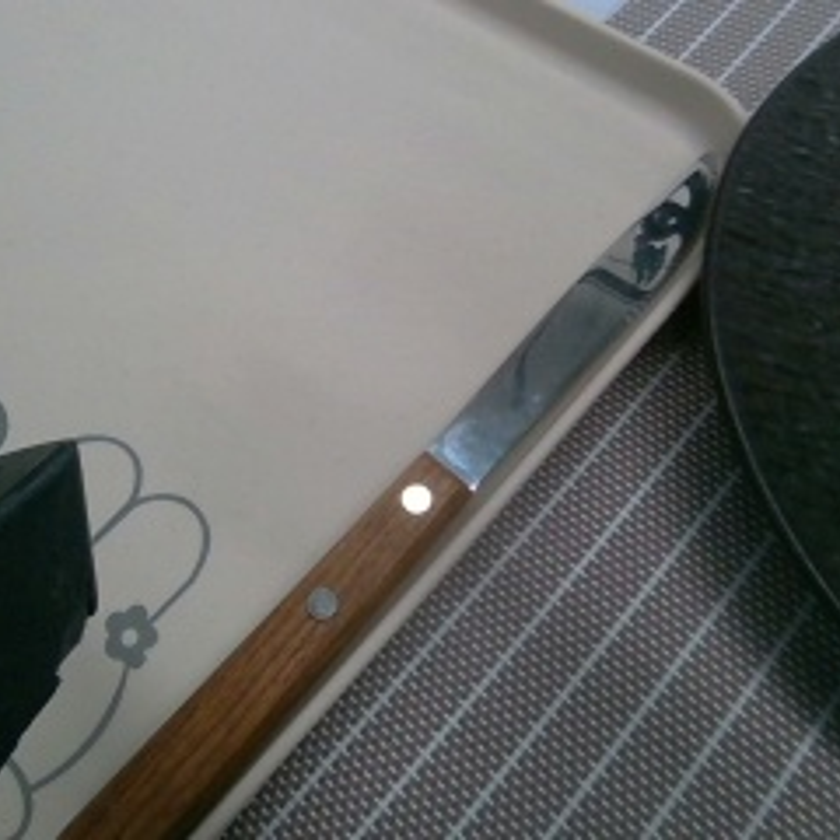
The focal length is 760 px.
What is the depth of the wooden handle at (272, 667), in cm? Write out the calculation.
Real span ≈ 1.4 cm
Edge pixels: (246, 642), (302, 695)
Apparent span = √((302 − 246)² + (695 − 642)²) = 77 px
Distance from the camera = focal length × real span / apparent span = 760 × 1.4 / 77 = 13.8 cm
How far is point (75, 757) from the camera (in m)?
0.147
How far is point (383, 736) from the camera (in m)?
0.146
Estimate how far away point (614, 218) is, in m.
0.189
